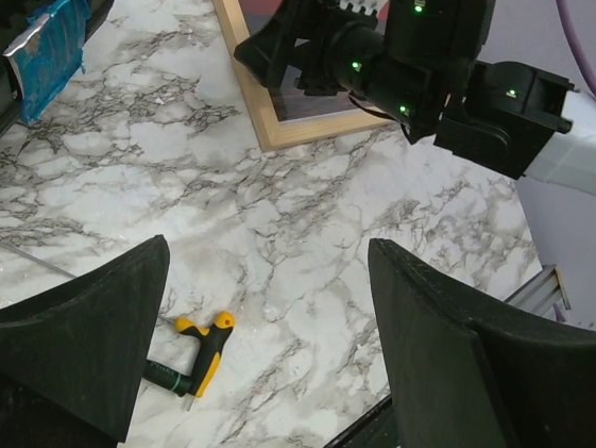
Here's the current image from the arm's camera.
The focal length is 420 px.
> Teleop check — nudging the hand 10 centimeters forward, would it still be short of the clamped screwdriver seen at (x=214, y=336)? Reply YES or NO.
NO
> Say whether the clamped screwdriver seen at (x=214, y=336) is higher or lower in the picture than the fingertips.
lower
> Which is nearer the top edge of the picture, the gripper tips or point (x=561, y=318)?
the gripper tips
